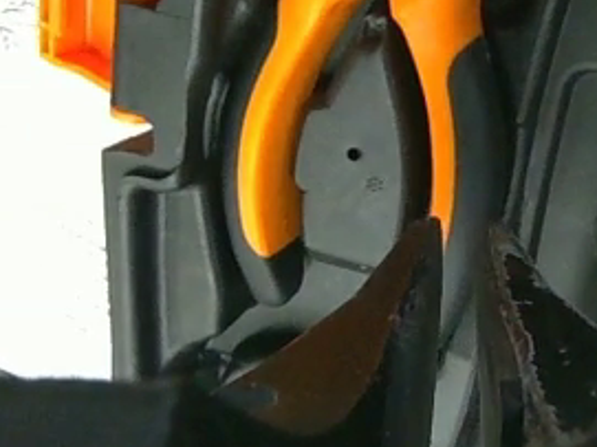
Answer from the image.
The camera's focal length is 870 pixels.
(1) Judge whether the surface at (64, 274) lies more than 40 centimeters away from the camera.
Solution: no
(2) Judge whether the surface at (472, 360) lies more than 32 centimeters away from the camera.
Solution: no
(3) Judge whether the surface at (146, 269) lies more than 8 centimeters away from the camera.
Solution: yes
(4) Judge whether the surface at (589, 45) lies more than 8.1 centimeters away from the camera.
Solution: yes
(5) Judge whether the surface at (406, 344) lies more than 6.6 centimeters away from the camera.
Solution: yes
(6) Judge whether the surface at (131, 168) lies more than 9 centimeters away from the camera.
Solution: yes
